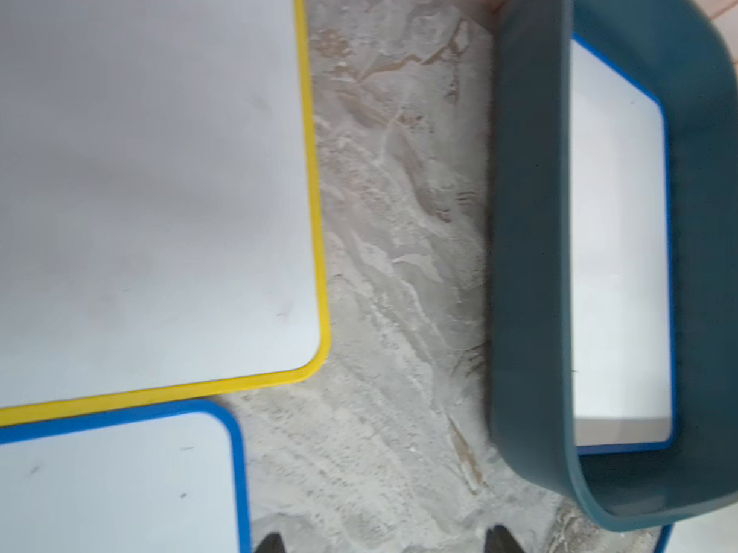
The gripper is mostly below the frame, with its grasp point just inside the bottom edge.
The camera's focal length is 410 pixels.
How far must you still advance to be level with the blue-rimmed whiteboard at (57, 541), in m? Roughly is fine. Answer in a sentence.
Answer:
Moving straight along its axis, the tool tip reaches the level of the blue-rimmed whiteboard at (57, 541) after 0.03 meters.
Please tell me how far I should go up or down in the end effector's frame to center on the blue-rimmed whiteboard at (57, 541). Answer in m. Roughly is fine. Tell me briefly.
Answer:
It's 0.05 meters down.
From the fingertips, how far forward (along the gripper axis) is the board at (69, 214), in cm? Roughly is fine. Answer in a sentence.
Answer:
Along the gripper's pointing direction, the board at (69, 214) lies ahead of the fingertips by 9 centimeters.
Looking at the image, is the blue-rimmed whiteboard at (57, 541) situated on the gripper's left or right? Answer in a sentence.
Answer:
The blue-rimmed whiteboard at (57, 541) is positioned to the gripper's left.
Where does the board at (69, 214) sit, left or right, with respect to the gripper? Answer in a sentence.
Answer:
To grasp the board at (69, 214), the jaws have to slide left.
